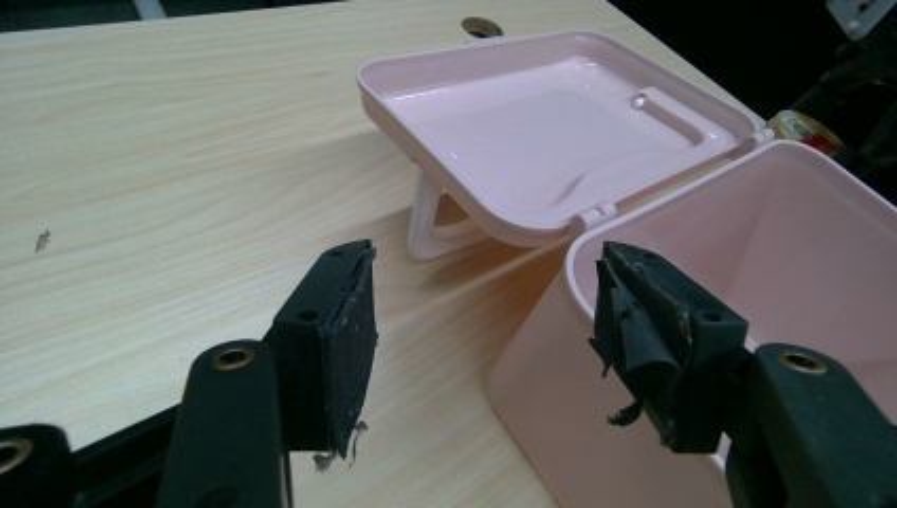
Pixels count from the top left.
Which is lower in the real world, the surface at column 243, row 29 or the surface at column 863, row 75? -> The surface at column 243, row 29.
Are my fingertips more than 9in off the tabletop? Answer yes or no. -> No.
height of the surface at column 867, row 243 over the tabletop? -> 4.2in.
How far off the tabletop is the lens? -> 10.1in.
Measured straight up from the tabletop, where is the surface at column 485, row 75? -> 3.3in.
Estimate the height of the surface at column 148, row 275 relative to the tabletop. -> 0.0in.
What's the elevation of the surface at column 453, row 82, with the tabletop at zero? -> 3.3in.
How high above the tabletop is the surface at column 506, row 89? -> 3.2in.
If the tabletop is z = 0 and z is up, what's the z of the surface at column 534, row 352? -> 2.9in.
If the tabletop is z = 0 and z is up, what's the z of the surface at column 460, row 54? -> 3.9in.
